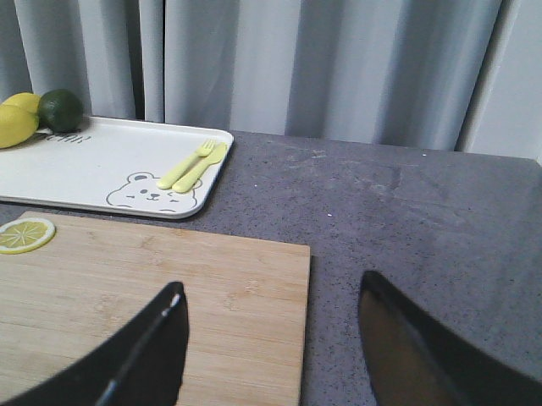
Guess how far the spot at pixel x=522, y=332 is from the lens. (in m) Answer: About 0.387 meters
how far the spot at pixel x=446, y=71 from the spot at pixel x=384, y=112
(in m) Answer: About 0.115 meters
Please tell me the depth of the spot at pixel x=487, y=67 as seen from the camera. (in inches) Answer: About 26.4 inches
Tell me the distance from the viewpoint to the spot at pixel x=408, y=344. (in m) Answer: About 0.078 meters
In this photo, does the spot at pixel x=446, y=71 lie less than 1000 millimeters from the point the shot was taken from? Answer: Yep
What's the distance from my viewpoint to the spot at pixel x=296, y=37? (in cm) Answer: About 68.0 centimeters
